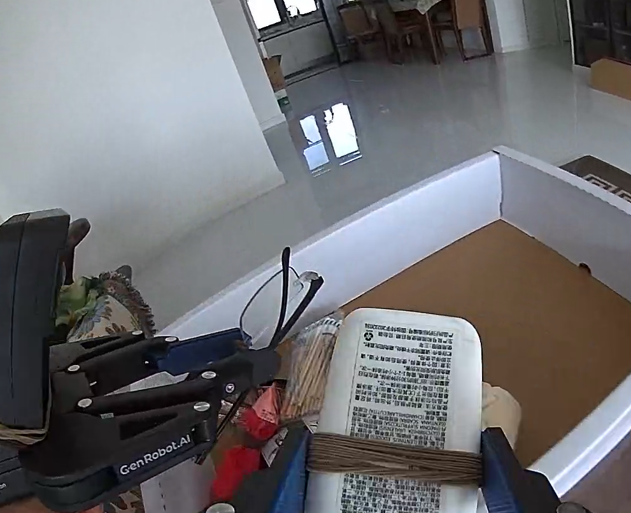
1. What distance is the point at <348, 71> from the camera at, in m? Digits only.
4.52
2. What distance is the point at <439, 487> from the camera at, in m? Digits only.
0.09
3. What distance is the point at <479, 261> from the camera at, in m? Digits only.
0.42
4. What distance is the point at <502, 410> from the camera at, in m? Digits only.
0.23
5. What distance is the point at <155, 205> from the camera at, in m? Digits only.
1.89
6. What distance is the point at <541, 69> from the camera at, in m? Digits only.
2.86
